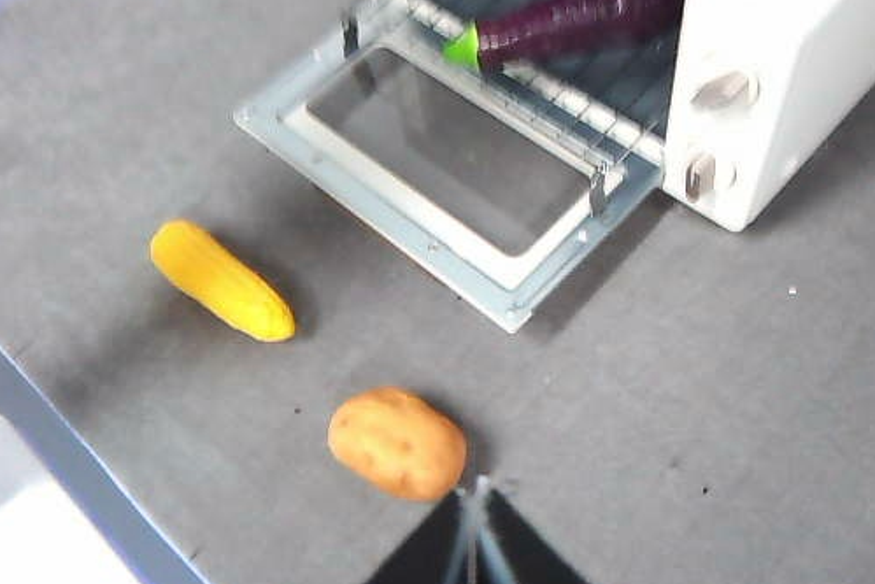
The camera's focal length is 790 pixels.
Q: Could you tell me whether the yellow corn cob would fit into a gap 20 millimetres wide? Return a boolean.
A: false
Q: Please tell me whether the oven or the eggplant is farther from the camera.
A: the eggplant
